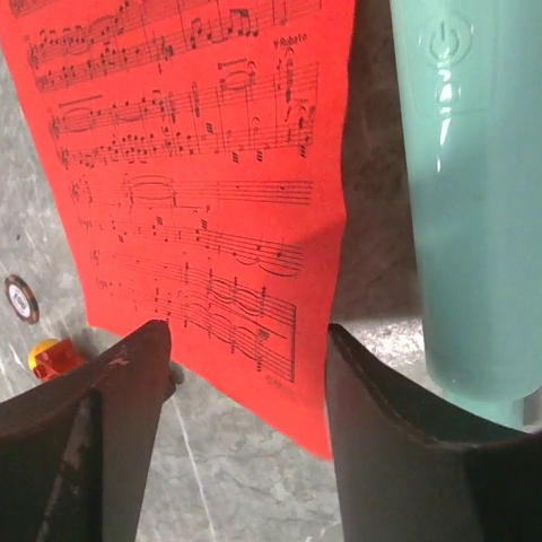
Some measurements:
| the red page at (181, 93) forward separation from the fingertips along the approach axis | 9cm |
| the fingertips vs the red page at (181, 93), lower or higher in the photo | lower |
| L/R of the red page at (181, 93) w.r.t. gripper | left |
